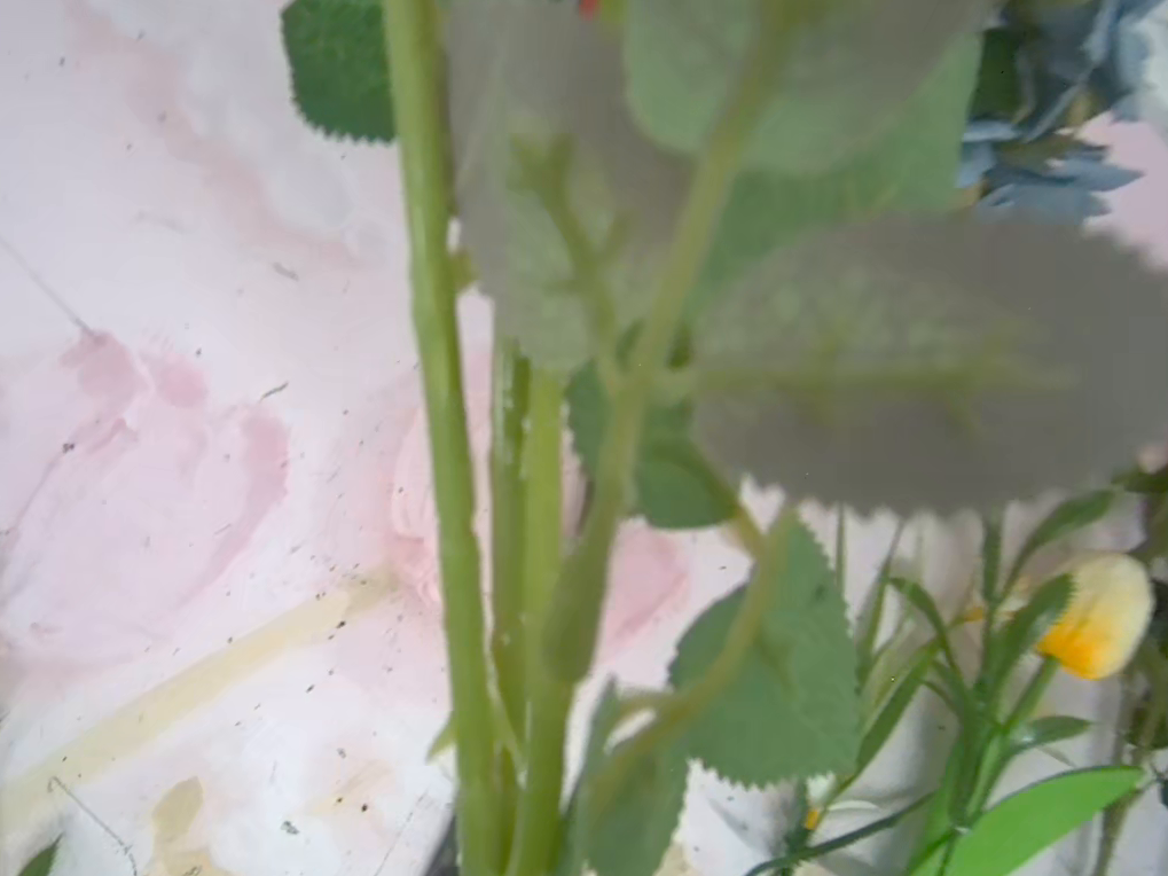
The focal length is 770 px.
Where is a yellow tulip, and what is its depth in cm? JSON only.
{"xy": [1090, 641], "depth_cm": 26.8}
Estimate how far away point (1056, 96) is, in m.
0.252
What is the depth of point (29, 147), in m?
0.246
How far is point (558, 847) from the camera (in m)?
0.086
